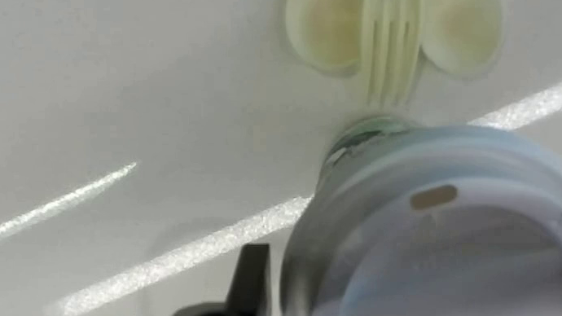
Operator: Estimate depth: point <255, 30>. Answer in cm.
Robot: Roughly 25.6 cm.
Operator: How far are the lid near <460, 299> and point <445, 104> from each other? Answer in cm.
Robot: Roughly 13.2 cm.
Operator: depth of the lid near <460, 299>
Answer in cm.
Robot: Roughly 14.3 cm.
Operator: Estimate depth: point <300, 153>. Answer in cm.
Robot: Roughly 26.6 cm.
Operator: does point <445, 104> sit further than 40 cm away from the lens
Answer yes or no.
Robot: No.
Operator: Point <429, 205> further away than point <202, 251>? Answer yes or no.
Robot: No.
